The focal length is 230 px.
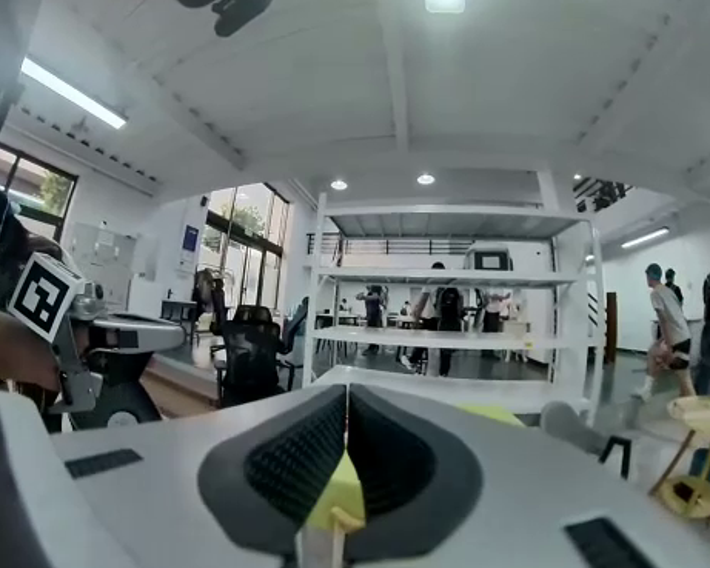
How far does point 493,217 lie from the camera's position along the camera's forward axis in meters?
1.437

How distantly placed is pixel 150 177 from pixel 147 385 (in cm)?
311.1

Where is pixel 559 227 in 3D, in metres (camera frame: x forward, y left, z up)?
(1.426, -1.568, 0.416)

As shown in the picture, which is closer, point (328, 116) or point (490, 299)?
point (328, 116)

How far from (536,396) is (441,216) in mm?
1484

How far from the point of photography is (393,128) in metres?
1.979

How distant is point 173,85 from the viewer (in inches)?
50.25

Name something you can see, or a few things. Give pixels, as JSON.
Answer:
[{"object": "white rack", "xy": [452, 325]}]

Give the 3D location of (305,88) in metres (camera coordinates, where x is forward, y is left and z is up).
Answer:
(1.525, 0.394, 1.600)

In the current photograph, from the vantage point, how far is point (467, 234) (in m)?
1.867

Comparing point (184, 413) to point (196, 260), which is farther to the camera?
point (196, 260)

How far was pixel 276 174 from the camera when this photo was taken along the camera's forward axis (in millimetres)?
2519

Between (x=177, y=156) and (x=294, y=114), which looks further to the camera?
(x=177, y=156)

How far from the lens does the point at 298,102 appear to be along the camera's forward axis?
167.4cm

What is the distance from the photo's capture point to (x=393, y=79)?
4.118 ft

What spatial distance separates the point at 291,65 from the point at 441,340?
220.5 cm

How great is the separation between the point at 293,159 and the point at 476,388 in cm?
287.6

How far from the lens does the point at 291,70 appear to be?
4.378 ft
